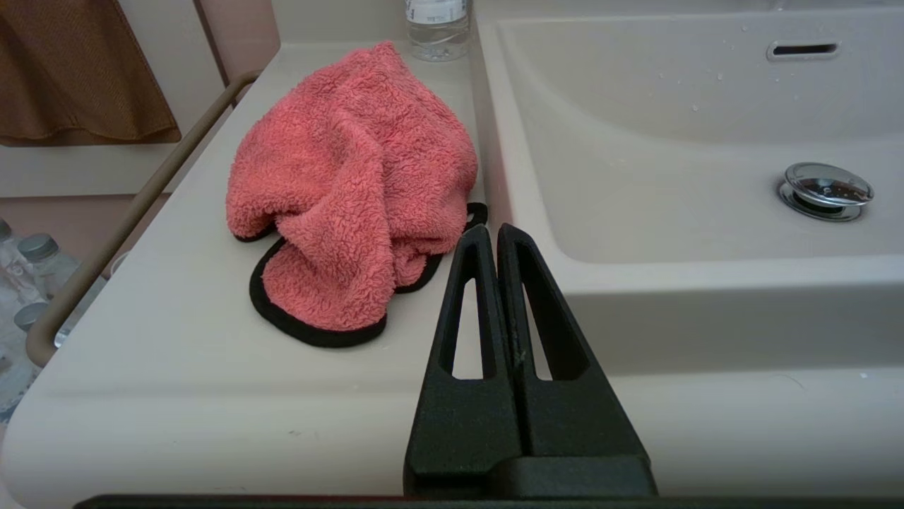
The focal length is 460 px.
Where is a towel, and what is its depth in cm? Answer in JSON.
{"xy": [353, 174], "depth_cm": 21.3}
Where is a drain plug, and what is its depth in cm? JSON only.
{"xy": [823, 191], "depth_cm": 39.6}
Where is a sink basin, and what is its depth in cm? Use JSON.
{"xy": [651, 117], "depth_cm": 46.3}
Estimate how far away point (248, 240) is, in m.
0.274
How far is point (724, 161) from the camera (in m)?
0.451
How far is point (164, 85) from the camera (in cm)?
57.9
